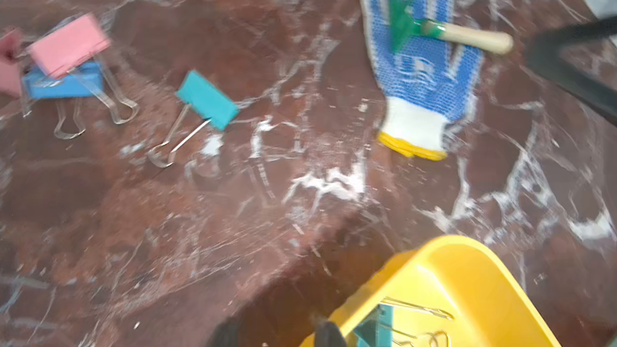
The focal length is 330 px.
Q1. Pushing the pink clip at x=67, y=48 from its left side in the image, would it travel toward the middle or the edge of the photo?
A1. the middle

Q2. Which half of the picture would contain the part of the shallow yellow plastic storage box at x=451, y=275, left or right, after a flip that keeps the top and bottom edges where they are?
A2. left

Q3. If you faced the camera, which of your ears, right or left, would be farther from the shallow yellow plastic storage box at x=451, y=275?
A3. right

